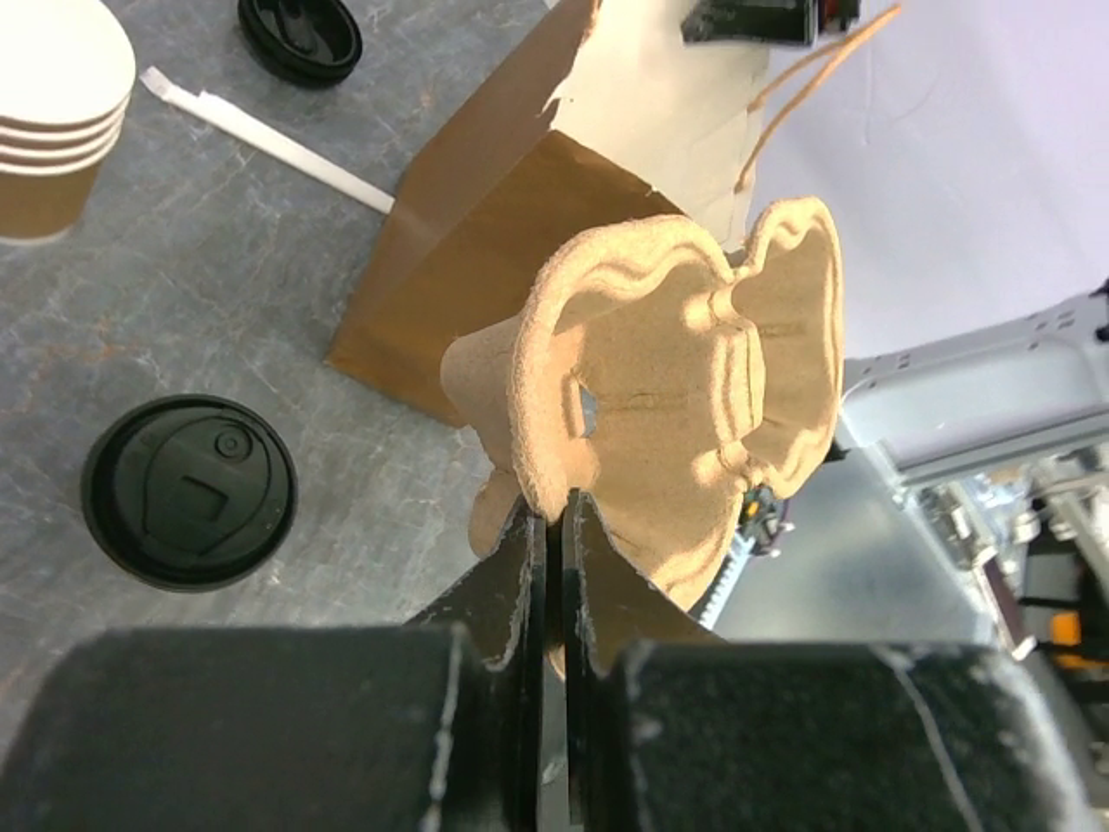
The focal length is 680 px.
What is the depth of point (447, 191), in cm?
37.4
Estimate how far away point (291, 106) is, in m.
0.52
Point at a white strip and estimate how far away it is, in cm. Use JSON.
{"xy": [220, 113], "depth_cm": 47.7}
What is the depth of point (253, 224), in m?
0.47
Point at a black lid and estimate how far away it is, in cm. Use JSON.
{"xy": [191, 477], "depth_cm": 29.4}
